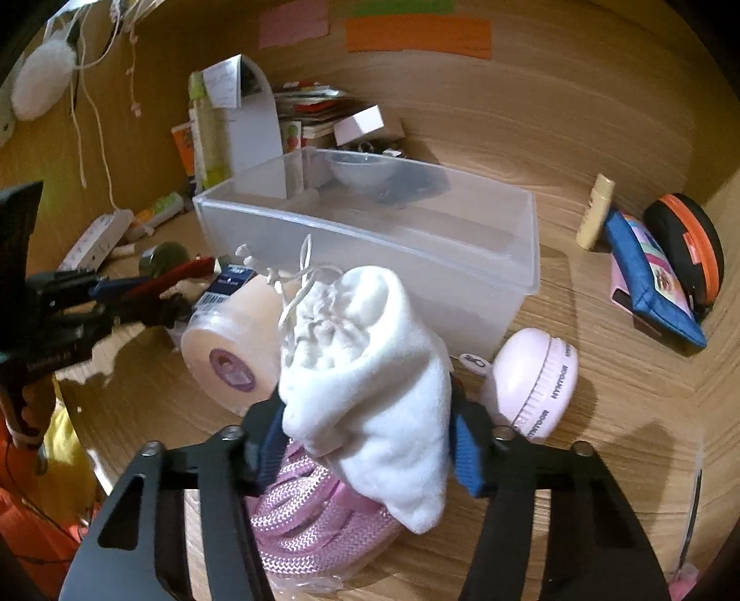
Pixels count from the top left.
Which lies at a shorter distance from the camera: point [154, 308] or point [379, 516]? Answer in a sentence. Between point [154, 308] and point [379, 516], the lens is nearest to point [379, 516].
Which of point [419, 279] and point [373, 294] is at the front, depth-wise? Answer in a sentence. Of the two, point [419, 279] and point [373, 294], the one nearest the camera is point [373, 294].
Is it more than 0.04 metres from the camera to point [465, 539]? Yes
distance camera point [194, 395]
Measure in m. A rough figure will do. Answer in a sentence. The distance from the camera to point [194, 395] is 0.16 metres.
Guess how far point [236, 481] is from the lens. Measure in m. A rough figure will do. Answer in a sentence. The distance from the camera to point [236, 481] is 0.06 metres.
What distance is there between point [154, 308] and point [419, 279]? Measure in m. A rough figure will do. Answer in a sentence. Going straight from point [154, 308] to point [419, 279] covers 0.17 metres.
